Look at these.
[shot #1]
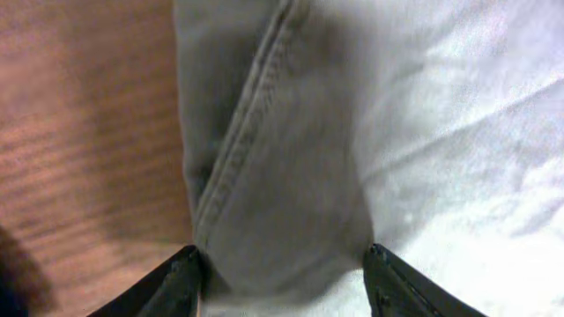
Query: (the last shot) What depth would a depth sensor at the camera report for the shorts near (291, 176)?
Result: Approximately 4.0 inches
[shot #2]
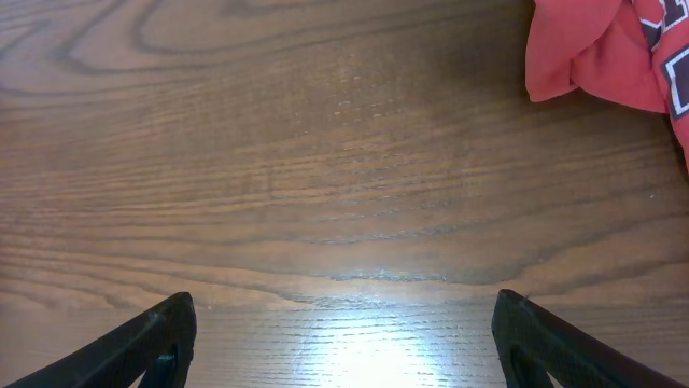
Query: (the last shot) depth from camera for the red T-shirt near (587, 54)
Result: Approximately 7.4 inches
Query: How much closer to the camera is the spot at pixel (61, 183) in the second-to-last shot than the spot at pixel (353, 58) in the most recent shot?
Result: 6.1 inches
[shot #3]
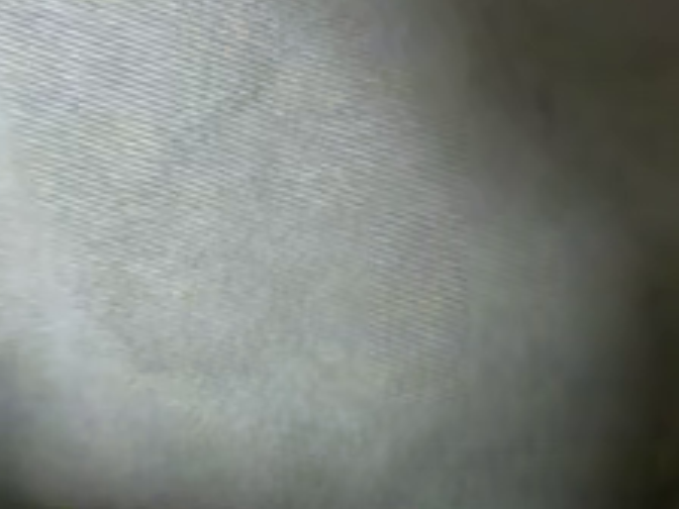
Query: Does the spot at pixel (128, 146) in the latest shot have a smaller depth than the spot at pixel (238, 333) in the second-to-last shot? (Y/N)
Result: Y
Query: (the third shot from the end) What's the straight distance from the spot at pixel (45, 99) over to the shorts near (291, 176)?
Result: Approximately 3.3 inches
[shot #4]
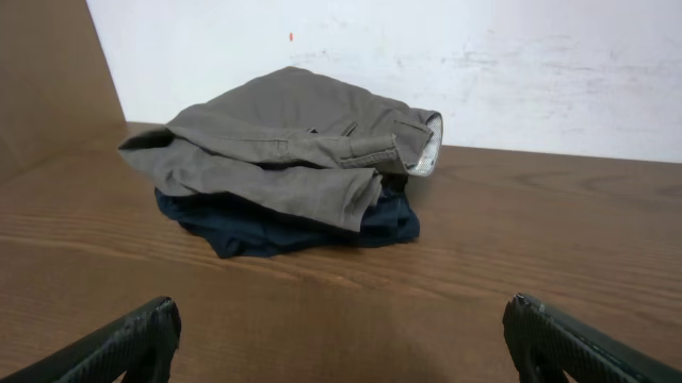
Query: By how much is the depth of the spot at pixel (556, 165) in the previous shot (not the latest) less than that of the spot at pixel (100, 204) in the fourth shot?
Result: 13.5 inches
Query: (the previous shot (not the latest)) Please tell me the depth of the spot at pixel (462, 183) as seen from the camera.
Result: Approximately 3.6 inches
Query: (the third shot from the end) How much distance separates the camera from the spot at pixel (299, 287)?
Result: Approximately 10.4 inches
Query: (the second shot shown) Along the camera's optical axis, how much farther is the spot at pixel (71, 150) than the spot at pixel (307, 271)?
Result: Approximately 2.9 inches
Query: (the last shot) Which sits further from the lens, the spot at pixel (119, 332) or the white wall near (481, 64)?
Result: The white wall near (481, 64)
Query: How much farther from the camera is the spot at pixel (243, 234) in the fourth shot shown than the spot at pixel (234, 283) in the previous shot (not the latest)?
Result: 9.7 inches
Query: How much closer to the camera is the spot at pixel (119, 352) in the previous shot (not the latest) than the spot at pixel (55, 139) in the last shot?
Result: 18.0 inches
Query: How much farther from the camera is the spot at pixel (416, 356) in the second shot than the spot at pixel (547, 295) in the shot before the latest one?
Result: 5.7 inches
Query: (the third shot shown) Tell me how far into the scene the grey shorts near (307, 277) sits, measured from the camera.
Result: Approximately 3.6 inches
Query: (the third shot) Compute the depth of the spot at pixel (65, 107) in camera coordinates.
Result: Approximately 3.6 inches
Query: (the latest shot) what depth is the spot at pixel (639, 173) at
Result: Approximately 20.6 inches
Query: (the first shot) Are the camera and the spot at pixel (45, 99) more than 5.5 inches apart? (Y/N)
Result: N
